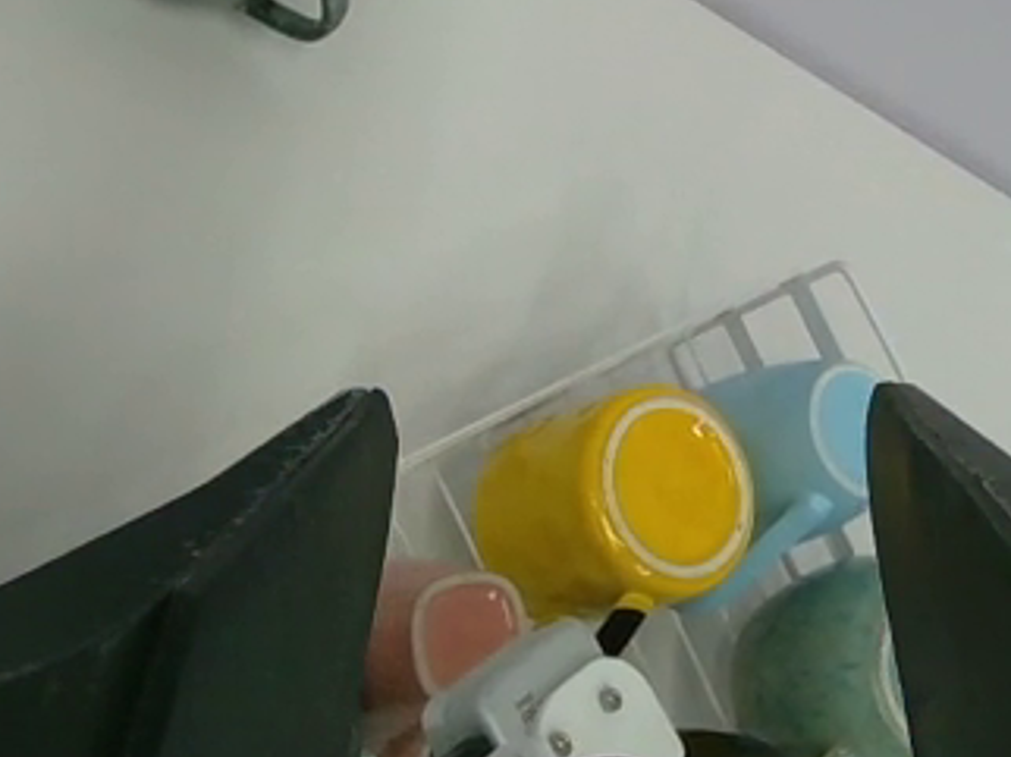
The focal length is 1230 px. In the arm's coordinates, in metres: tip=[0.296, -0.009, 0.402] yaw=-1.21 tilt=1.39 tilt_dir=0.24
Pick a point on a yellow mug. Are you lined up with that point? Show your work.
Yellow mug: at (620, 501)
Spot straight below the gripper: (34, 730)
Error right in the picture ≈ 0.163 m
Error up in the picture ≈ 0.078 m
Picture right, in the arm's axes = (cos(yaw), sin(yaw)) = (cos(-1.21), sin(-1.21)) = (0.353, -0.936)
Picture up, in the arm's axes = (-sin(yaw), cos(yaw)) = (0.936, 0.353)
Move = error right × picture right + error up × picture up = 0.163 × (0.353, -0.936) + 0.078 × (0.936, 0.353) = (0.131, -0.125) m
Goal = tip + move = (0.296, -0.009) + (0.131, -0.125) = (0.427, -0.134) m
Distance to move = √(0.131² + (-0.125)²) = 0.181 m
Lined up (within 0.02 m)? 0.181 ≥ 0.02, so no
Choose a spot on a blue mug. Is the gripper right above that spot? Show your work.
Blue mug: at (795, 416)
Spot straight below the gripper: (34, 730)
Error right in the picture ≈ 0.240 m
Error up in the picture ≈ 0.124 m
Picture right, in the arm's axes = (cos(yaw), sin(yaw)) = (cos(-1.21), sin(-1.21)) = (0.353, -0.936)
Picture up, in the arm's axes = (-sin(yaw), cos(yaw)) = (0.936, 0.353)
Move = error right × picture right + error up × picture up = 0.240 × (0.353, -0.936) + 0.124 × (0.936, 0.353) = (0.201, -0.181) m
Goal = tip + move = (0.296, -0.009) + (0.201, -0.181) = (0.497, -0.190) m
Distance to move = √(0.201² + (-0.181)²) = 0.270 m
Lined up (within 0.02 m)? 0.270 ≥ 0.02, so no
